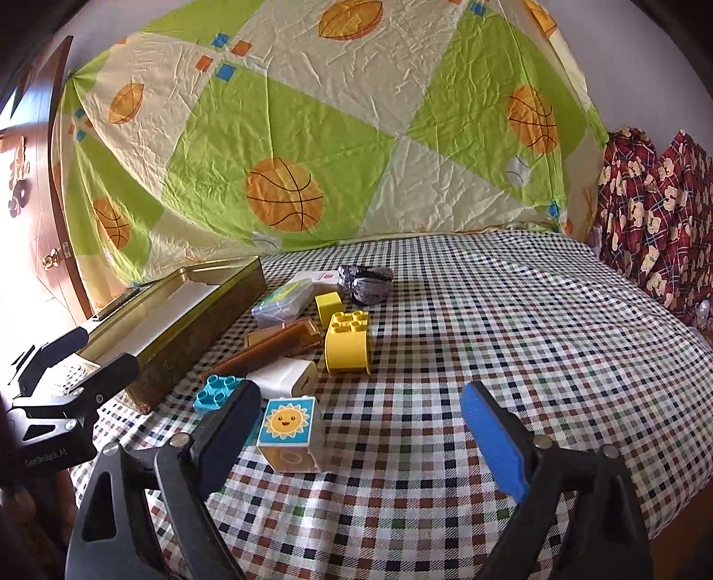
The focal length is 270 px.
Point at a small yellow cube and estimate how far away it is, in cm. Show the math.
Location: (329, 304)
Edges: (318, 314), (344, 307)
Apparent size = √((344 − 318)² + (314 − 307)²) = 27 px
Physical size ≈ 2.8 cm
Distance = focal length × physical size / apparent size = 270 × 2.8 / 27 = 28.0 cm
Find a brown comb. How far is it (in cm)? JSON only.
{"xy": [263, 353], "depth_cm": 21.0}
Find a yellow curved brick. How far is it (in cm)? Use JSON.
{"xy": [348, 341], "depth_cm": 20.3}
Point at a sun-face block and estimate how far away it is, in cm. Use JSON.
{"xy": [288, 435], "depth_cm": 13.5}
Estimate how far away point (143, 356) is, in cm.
19.0
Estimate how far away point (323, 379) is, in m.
0.22
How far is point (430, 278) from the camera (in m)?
0.37
